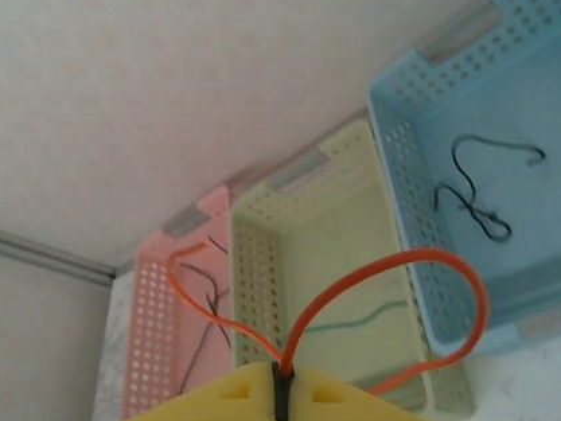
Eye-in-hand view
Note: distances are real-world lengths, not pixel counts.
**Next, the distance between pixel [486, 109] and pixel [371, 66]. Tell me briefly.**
About 5.2 in apart.

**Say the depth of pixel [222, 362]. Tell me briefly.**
Roughly 26.8 in.

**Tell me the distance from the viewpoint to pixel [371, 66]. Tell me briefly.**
22.8 in, roughly.

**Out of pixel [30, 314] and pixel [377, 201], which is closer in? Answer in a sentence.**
Pixel [377, 201] is nearer the lens.

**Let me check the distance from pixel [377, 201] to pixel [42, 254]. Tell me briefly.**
About 25.7 in.

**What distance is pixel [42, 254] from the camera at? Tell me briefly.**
Somewhere near 37.4 in.

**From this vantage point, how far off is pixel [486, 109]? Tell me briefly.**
Depth: 20.6 in.

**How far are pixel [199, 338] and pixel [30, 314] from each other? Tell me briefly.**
About 14.9 in apart.

